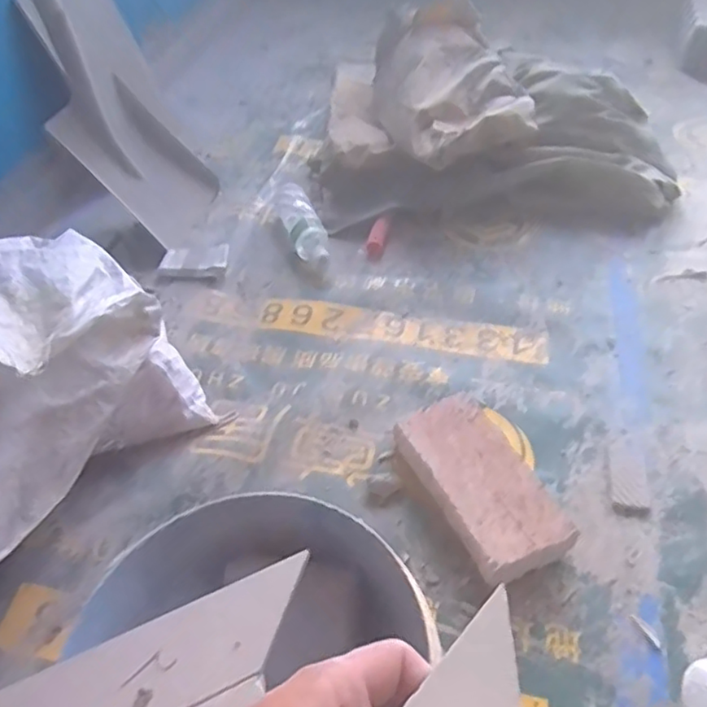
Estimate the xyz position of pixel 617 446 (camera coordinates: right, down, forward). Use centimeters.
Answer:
(32.3, 11.4, 76.9)

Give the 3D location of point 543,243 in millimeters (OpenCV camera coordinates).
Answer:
(316, -183, 1042)

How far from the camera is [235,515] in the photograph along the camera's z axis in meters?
0.469

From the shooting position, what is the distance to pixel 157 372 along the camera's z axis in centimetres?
76.8

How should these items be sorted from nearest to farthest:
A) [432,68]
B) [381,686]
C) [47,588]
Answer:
[381,686]
[47,588]
[432,68]

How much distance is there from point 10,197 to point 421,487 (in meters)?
0.814

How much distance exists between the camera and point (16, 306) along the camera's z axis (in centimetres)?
69.3

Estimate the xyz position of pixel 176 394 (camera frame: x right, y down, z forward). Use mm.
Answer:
(-224, 51, 783)

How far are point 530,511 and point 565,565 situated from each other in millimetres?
74

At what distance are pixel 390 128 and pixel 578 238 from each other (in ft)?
1.228

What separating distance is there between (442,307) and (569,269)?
0.227 m

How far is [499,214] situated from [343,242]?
26.8 cm

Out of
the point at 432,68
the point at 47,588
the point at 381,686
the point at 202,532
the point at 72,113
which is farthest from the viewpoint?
the point at 432,68

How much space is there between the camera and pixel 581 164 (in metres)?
1.063

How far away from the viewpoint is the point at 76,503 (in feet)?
2.404

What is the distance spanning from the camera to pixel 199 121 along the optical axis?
1361mm

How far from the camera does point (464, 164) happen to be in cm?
103.9

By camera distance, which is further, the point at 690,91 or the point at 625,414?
the point at 690,91

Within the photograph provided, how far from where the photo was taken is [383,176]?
106.5 centimetres

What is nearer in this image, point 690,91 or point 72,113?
point 72,113

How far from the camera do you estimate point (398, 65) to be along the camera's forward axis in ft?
3.767

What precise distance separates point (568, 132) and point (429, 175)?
0.288 meters

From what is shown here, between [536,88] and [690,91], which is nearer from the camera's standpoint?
[536,88]
